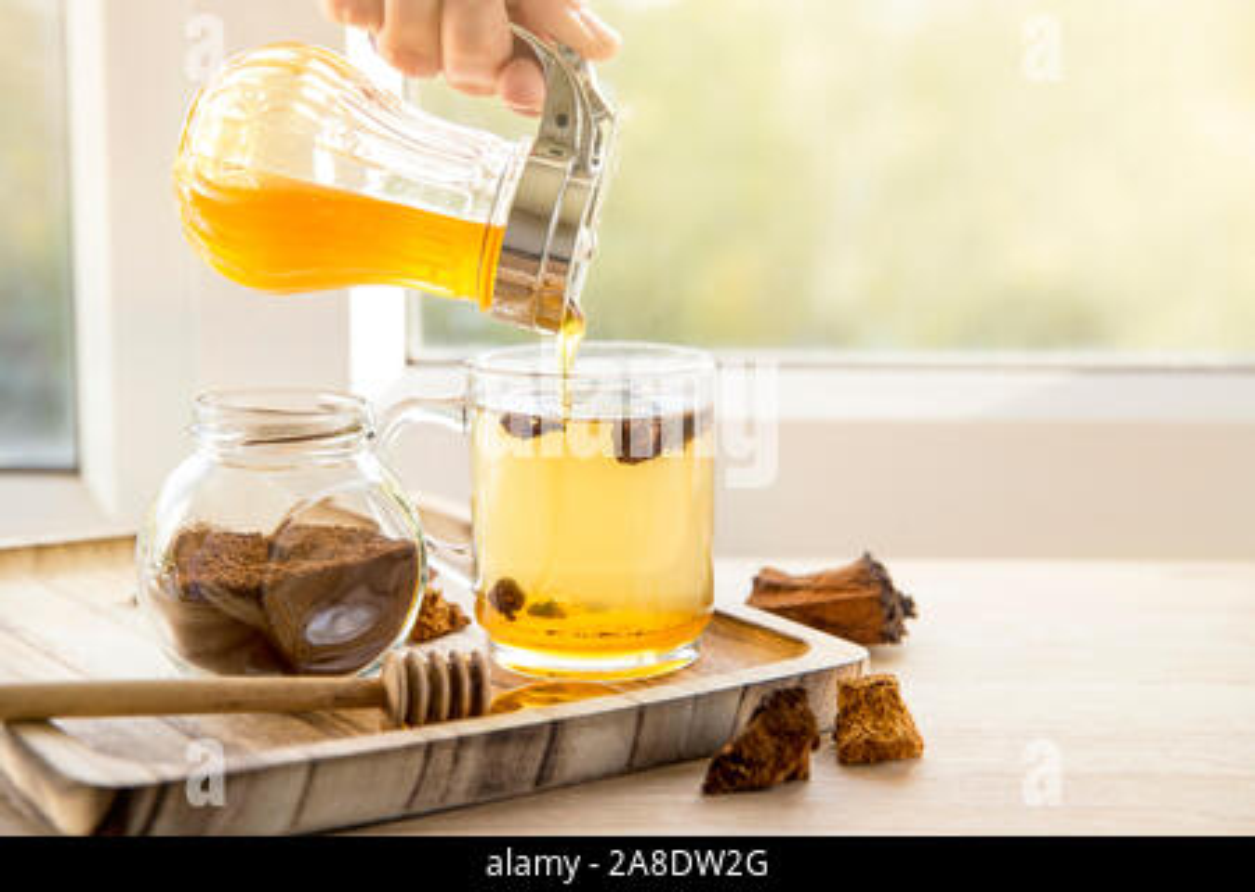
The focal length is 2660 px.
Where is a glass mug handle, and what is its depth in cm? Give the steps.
Pixel: (453, 422)
Edge pixels: (416, 397), (458, 583)
Span in the image = √((458 - 416)² + (583 - 397)²) = 191 px
Real span ≈ 7.0 cm
Depth = focal length × real span / span in the image = 2660 × 7.0 / 191 = 97.5 cm
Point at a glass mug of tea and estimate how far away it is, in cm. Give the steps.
Pixel: (587, 505)
Edge pixels: (550, 347), (609, 675)
Span in the image = √((609 - 550)² + (675 - 347)²) = 333 px
Real span ≈ 11.4 cm
Depth = focal length × real span / span in the image = 2660 × 11.4 / 333 = 91.1 cm
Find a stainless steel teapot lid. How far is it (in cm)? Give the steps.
Pixel: (556, 199)
Edge pixels: (536, 327), (575, 54)
Span in the image = √((575 - 536)² + (327 - 54)²) = 276 px
Real span ≈ 9.3 cm
Depth = focal length × real span / span in the image = 2660 × 9.3 / 276 = 89.6 cm
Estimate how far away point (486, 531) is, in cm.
92.1
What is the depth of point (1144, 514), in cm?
132.1
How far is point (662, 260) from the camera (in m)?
1.365
